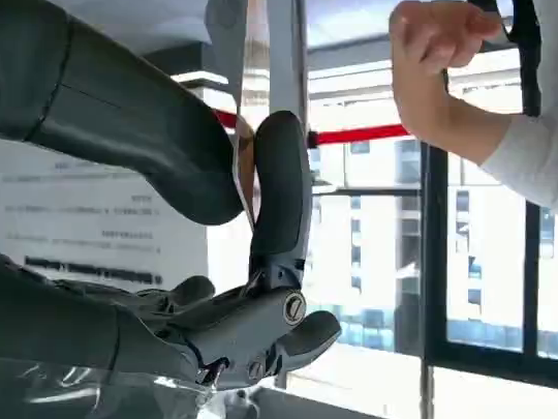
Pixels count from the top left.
sensor-to-pixel x=350, y=285 distance: 3.78 metres
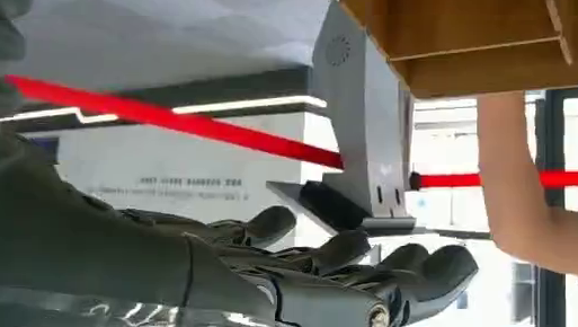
sensor-to-pixel x=187, y=189 distance: 3.88 metres
